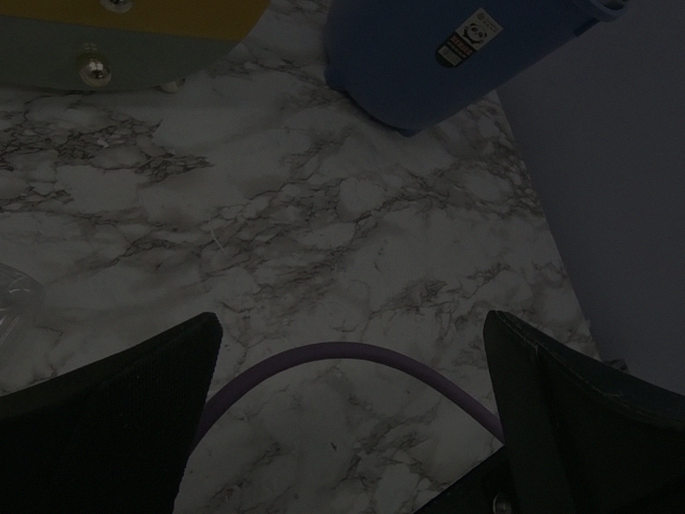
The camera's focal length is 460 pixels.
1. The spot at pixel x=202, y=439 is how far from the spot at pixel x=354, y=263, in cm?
22.9cm
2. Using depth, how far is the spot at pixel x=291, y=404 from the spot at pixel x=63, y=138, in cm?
28.7cm
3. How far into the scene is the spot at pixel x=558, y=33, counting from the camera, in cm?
42.0cm
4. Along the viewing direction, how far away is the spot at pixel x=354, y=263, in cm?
50.5cm
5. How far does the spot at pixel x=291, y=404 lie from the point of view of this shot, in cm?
41.5cm
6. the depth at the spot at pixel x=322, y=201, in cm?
50.8cm
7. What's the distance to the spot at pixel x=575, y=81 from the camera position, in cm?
73.5cm
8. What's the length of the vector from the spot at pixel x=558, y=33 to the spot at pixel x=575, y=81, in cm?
37.2cm
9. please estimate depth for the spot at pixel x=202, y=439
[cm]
36.7cm
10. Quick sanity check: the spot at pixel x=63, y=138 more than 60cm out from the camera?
No
